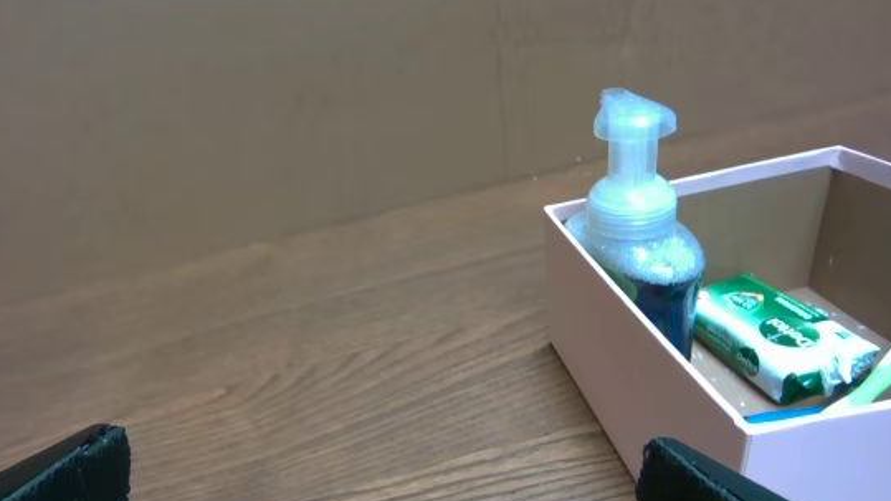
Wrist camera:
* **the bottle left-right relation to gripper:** right
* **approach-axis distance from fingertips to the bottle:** 0.168 m
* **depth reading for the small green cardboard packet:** 0.295 m
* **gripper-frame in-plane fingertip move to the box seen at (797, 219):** right by 0.265 m, down by 0.049 m
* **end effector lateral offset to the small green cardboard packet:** right by 0.218 m
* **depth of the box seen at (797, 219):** 0.339 m
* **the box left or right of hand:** right
